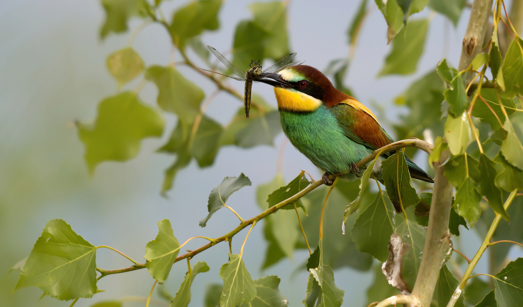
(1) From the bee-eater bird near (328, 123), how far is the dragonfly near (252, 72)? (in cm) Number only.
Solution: 9.2
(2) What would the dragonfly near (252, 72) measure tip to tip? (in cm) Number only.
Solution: 9.1
